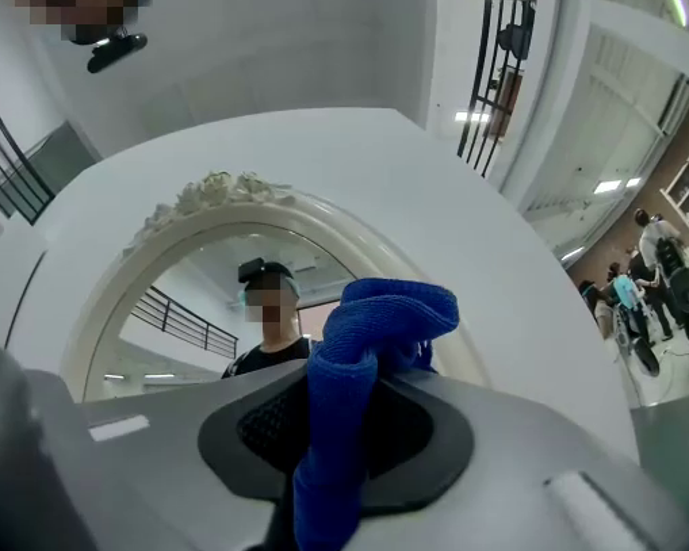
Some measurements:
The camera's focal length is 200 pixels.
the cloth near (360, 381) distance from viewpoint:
0.081 m
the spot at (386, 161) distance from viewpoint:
0.368 m
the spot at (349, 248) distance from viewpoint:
0.203 m
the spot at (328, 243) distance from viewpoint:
0.224 m
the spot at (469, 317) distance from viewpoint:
0.189 m
